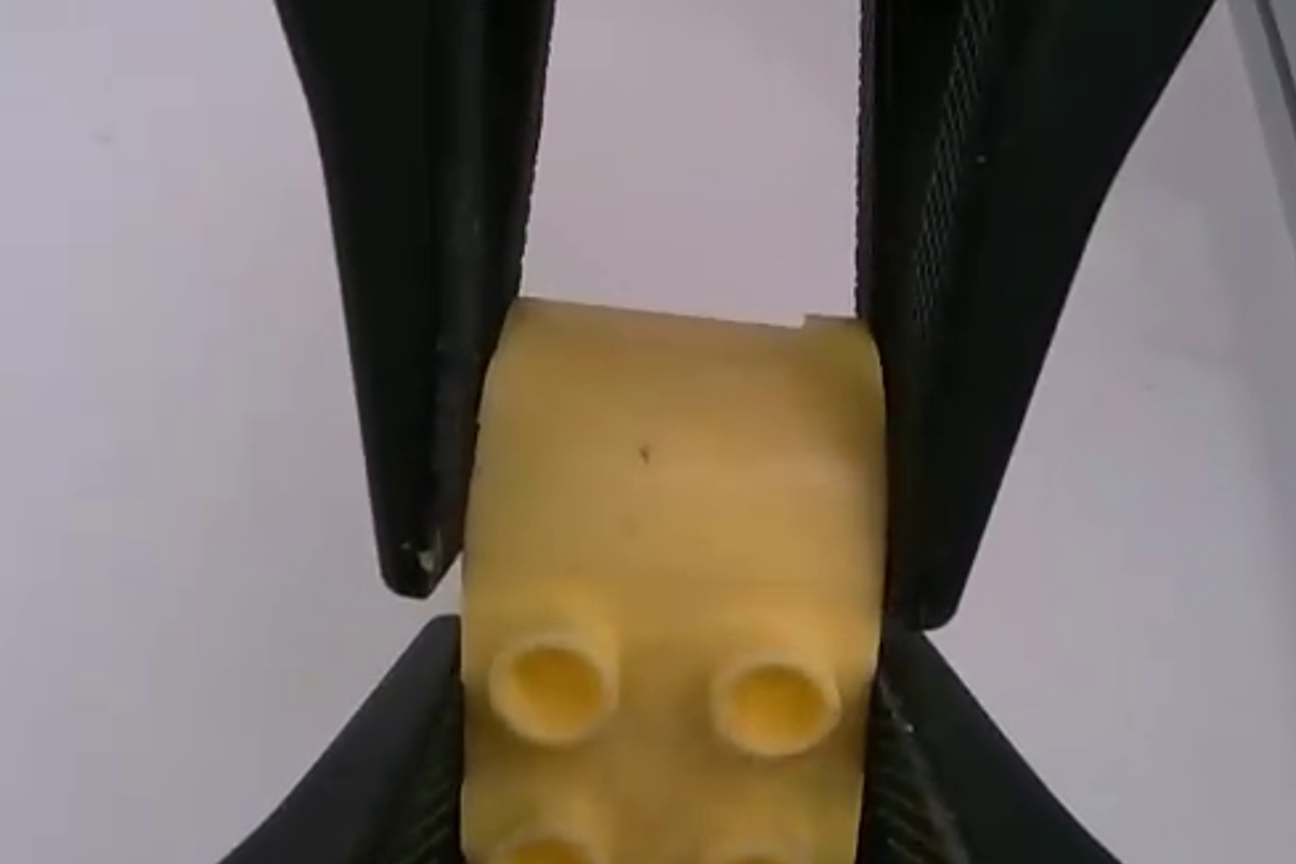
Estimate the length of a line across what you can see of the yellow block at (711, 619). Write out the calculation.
Physical size ≈ 3.1 cm
Endpoints: (462, 608), (880, 628)
Apparent size = sqrt((880 - 462)^2 + (628 - 608)^2) = 418 px
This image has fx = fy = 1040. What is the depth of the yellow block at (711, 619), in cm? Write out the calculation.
Distance = focal length * physical size / apparent size = 1040 * 3.1 / 418 = 7.7 cm
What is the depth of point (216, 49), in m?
0.40
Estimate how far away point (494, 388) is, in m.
0.08
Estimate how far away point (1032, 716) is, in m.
0.30
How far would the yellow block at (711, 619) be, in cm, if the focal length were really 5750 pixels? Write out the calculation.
Distance = focal length * physical size / apparent size = 5750 * 3.1 / 418 = 42.6 cm
